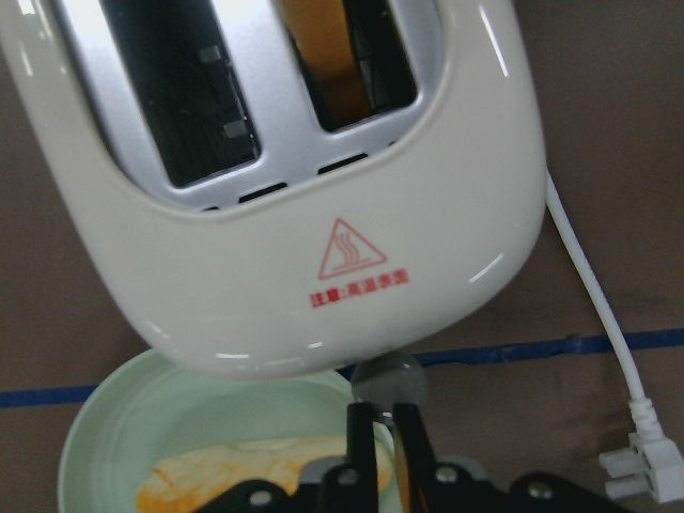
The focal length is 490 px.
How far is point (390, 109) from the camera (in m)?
0.131
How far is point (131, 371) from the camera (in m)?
0.271
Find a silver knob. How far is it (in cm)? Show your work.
Pixel: (384, 376)
Edges: (364, 401), (421, 366)
Span in the image = √((421 - 364)² + (401 - 366)²) = 67 px
True span ≈ 2.1 cm
Depth = focal length × true span / span in the image = 490 × 2.1 / 67 = 15.4 cm
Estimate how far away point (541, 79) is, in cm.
26.8
